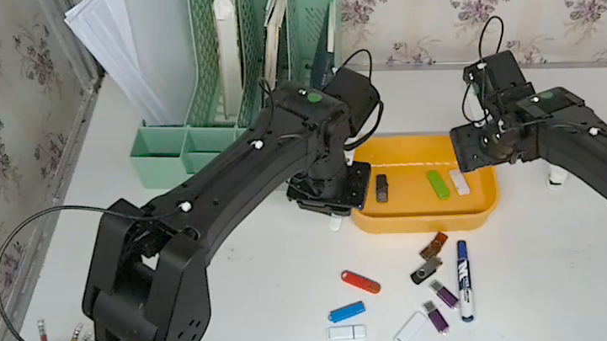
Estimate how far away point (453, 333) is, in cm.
89.1
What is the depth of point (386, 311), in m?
0.913
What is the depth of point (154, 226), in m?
0.512
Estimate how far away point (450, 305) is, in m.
0.913
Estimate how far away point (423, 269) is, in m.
0.946
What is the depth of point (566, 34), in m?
1.233
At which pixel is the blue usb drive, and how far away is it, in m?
(355, 310), 0.912 m
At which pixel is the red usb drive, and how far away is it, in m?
(357, 279), 0.945 m
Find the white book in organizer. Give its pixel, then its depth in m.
(226, 8), 0.945 m
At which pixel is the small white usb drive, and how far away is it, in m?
(335, 333), 0.882 m
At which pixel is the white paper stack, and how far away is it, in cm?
(140, 18), 96.0 cm
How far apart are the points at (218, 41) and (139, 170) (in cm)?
25.2
